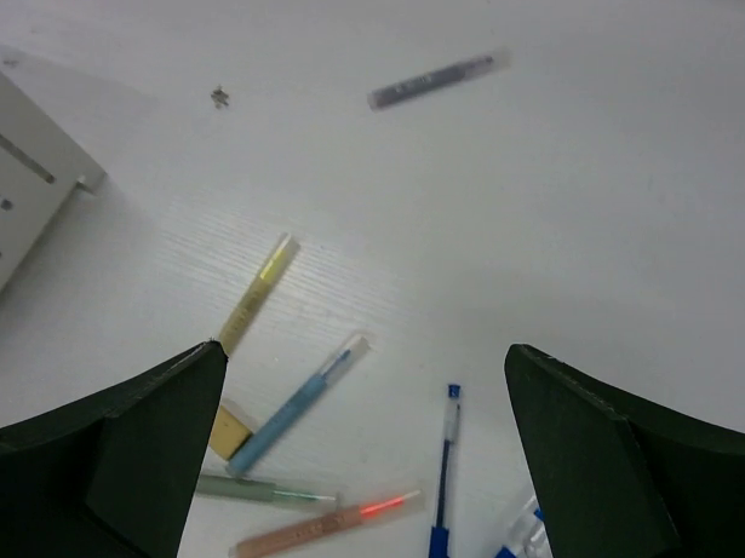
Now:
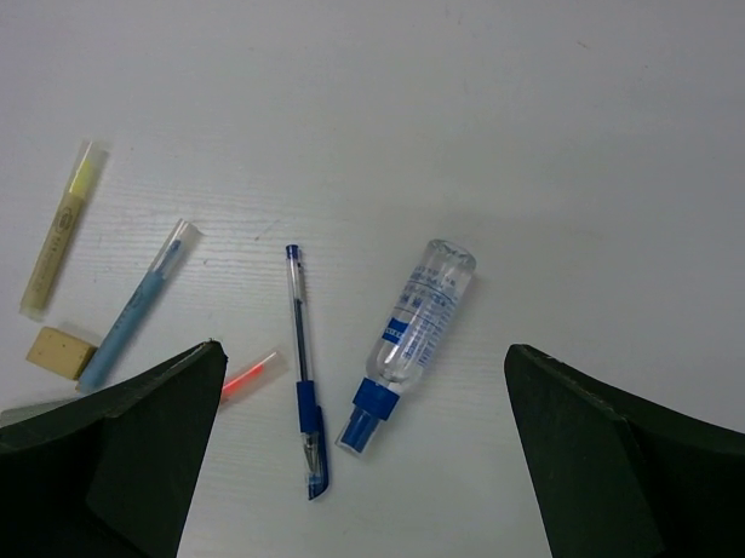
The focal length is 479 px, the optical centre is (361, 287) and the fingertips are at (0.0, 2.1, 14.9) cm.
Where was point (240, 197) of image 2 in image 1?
[412, 321]
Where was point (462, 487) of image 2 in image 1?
out of view
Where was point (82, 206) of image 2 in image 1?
[268, 292]
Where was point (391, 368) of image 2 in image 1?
[535, 548]
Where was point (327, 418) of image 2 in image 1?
out of view
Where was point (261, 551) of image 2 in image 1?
out of view
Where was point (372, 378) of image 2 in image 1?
[513, 550]
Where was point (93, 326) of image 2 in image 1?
[254, 411]
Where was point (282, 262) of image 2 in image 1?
[440, 395]
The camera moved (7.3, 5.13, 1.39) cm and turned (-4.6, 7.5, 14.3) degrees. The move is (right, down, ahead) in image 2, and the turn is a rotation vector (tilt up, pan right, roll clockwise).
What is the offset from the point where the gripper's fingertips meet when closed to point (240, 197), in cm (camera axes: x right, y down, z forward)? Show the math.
In image 1: (412, 321)
Lens distortion: small
Without the rotation = (412, 321) rotated by (4.6, -7.5, -14.3) degrees = (352, 277)
Shift in x = 352 - 240 = 112 px
Pixels from centre = 352 - 361 = -9 px
Depth = (focal length * move right - pixels from centre * move ahead) / shift = (479 * 7.3 - (-9) * 1.39) / 112 = (3496.7 - (-12.51)) / 112 = 3509.21 / 112 = 31.3 cm
Right of the camera = (x - centre x) * depth / focal length = (240 - 361) * 31.3 / 479 = -7.9 cm
Down from the camera = (y - centre y) * depth / focal length = (197 - 287) * 31.3 / 479 = -5.9 cm
From the fingertips = (right, down, depth) - fingertips = (-7.9, -5.9, 31.3) - (0.0, 2.1, 14.9) = (-7.9, -8.0, 16.4) cm
Between the fingers? no
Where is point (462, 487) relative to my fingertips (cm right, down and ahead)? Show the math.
In image 1: out of view, so can't triangulate
Depth ≈ 26.9 cm
Right of the camera = (x - centre x) * depth / focal length = (462 - 361) * 26.9 / 479 = 5.7 cm
Down from the camera = (y - centre y) * depth / focal length = (487 - 287) * 26.9 / 479 = 11.2 cm
From the fingertips = (right, down, depth) - fingertips = (5.7, 11.2, 26.9) - (0.0, 2.1, 14.9) = (5.7, 9.1, 12.0) cm
Between the fingers? no
